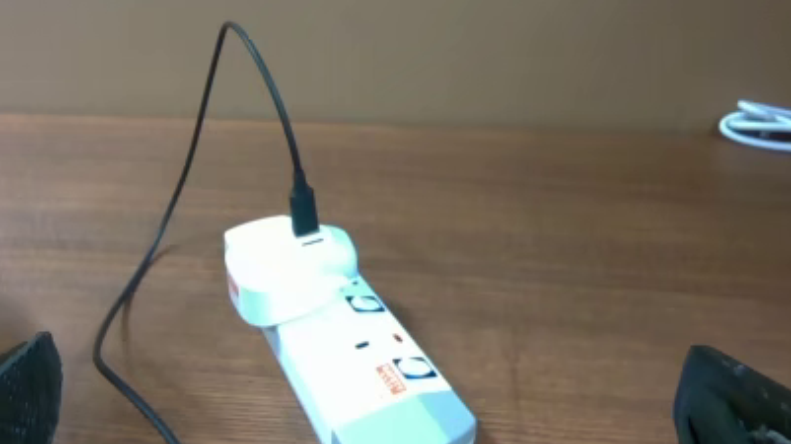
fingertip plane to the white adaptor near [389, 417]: 0.136 meters.
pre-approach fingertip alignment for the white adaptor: 0.009 meters to the right / 0.160 meters down.
